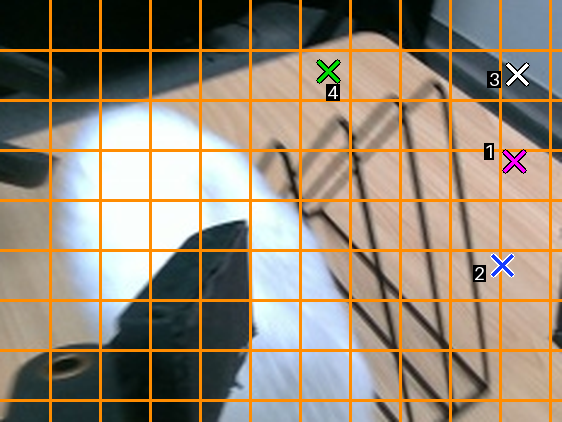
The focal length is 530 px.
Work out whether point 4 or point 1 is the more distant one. point 4
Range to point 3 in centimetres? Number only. 152.9
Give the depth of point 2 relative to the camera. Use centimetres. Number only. 38.9
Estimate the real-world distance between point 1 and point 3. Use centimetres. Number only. 122.8
